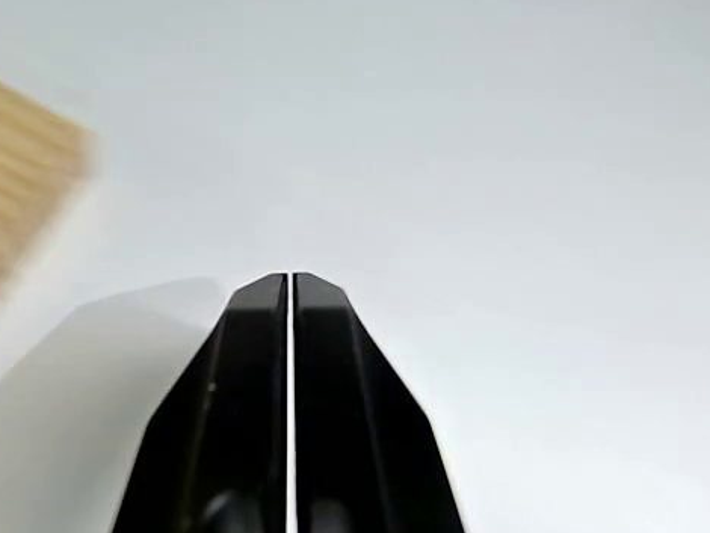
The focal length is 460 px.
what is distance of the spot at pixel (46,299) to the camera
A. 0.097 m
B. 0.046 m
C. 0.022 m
A

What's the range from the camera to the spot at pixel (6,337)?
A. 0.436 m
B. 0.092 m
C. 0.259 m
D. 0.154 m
B

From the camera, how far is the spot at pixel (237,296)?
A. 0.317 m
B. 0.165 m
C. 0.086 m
C

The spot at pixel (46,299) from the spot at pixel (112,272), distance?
0.015 m

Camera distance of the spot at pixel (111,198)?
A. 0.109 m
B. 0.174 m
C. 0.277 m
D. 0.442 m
A

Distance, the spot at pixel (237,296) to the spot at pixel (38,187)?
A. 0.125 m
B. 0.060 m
B

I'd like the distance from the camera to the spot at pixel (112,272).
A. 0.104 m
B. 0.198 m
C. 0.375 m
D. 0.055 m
A

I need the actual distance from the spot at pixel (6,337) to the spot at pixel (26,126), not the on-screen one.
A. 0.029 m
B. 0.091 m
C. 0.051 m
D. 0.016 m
C

